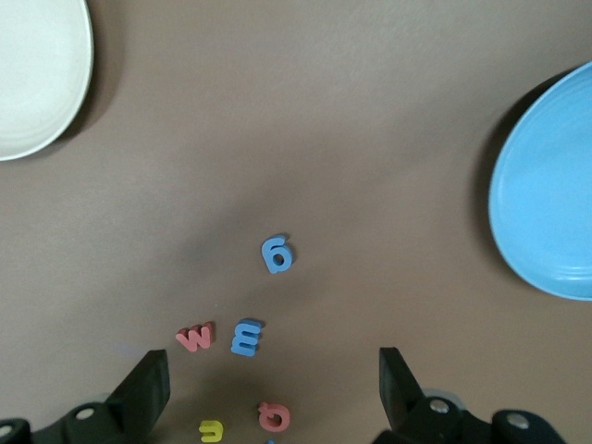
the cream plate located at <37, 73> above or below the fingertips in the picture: above
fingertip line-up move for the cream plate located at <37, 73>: 19.6 centimetres left and 16.5 centimetres up
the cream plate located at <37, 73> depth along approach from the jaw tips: 14.1 centimetres
